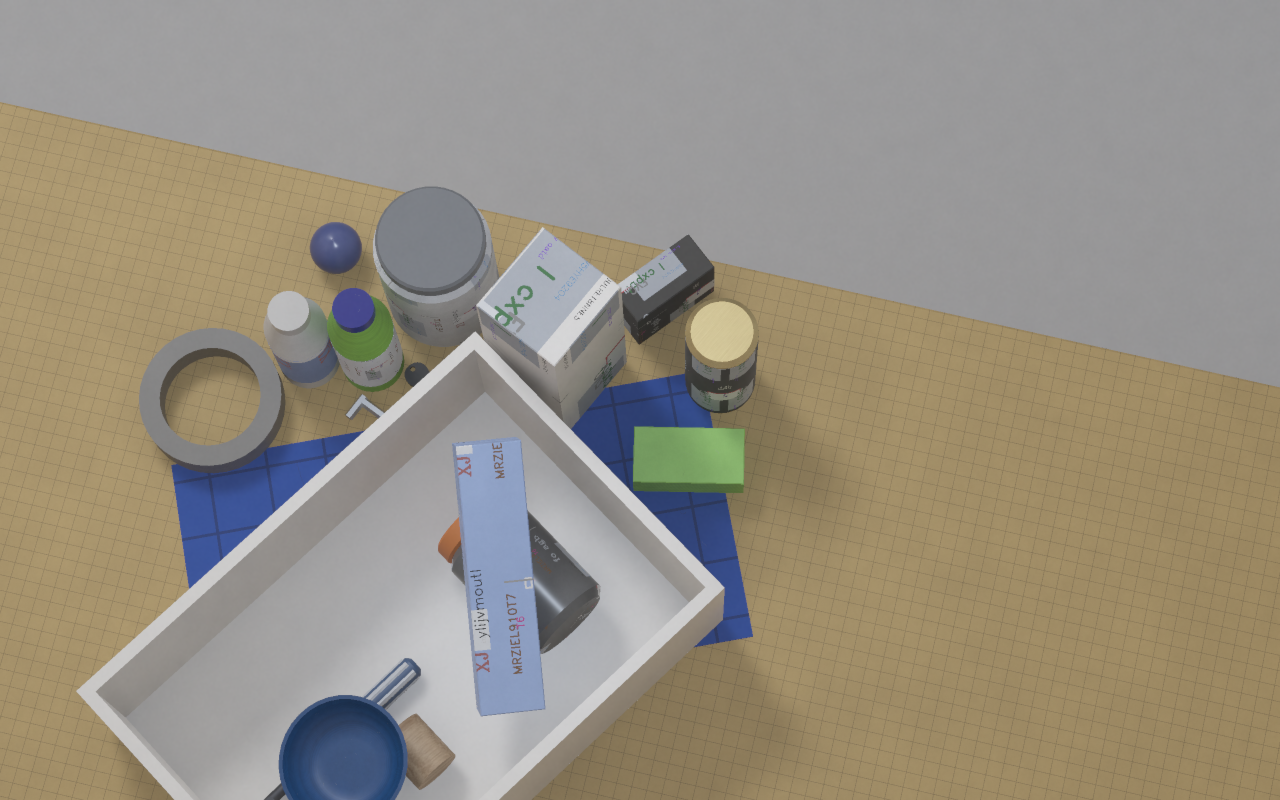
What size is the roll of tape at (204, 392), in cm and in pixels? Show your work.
True size ~ 11.2 cm
Edge pixels: (161, 349), (263, 451)
Size in the image = sqrt((263 - 161)**2 + (451 - 349)**2) = 144 px
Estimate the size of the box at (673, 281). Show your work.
True size ~ 7.6 cm
Edge pixels: (624, 317), (706, 258)
Size in the image = sqrt((706 - 624)**2 + (317 - 258)**2) = 101 px
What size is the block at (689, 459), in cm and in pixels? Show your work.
True size ~ 8.2 cm
Edge pixels: (633, 458), (743, 460)
Size in the image = sqrt((743 - 633)**2 + (460 - 458)**2) = 110 px
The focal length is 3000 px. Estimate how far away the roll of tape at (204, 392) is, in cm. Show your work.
Distance = focal length * true size / size in the image = 3000 * 11.2 / 144 = 233.3 cm
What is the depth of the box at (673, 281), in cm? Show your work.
Distance = focal length * true size / size in the image = 3000 * 7.6 / 101 = 225.7 cm
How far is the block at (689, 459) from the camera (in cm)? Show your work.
Distance = focal length * true size / size in the image = 3000 * 8.2 / 110 = 223.6 cm
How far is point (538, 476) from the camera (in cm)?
225.7
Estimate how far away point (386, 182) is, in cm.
322.0
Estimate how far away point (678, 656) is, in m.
2.20
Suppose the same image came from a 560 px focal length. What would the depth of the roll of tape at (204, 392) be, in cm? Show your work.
Distance = focal length * true size / size in the image = 560 * 11.2 / 144 = 43.6 cm
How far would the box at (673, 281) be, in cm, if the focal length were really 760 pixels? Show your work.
Distance = focal length * true size / size in the image = 760 * 7.6 / 101 = 57.2 cm
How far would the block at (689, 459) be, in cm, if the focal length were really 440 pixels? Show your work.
Distance = focal length * true size / size in the image = 440 * 8.2 / 110 = 32.8 cm
